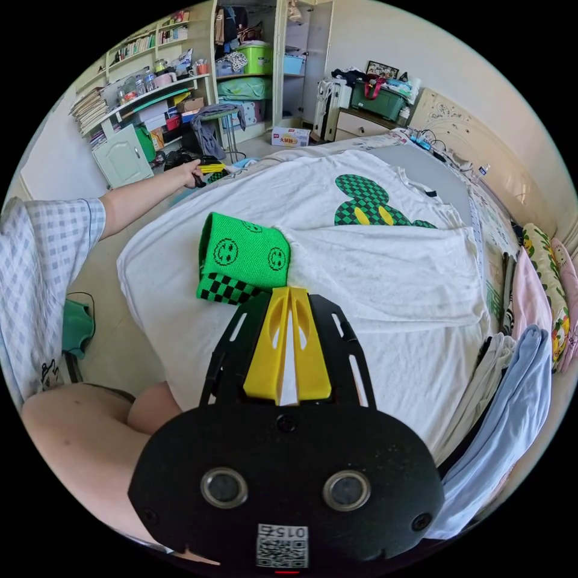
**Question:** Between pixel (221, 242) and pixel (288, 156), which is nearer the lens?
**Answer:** Pixel (221, 242)

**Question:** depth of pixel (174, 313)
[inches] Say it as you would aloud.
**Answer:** Eight inches

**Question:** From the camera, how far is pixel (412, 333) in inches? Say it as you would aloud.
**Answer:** Eight inches

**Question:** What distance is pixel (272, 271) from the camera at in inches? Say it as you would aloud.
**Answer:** Eight inches

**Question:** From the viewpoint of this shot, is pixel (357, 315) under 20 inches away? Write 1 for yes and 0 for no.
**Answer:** 1

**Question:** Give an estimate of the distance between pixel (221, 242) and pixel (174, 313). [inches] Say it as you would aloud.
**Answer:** Five inches

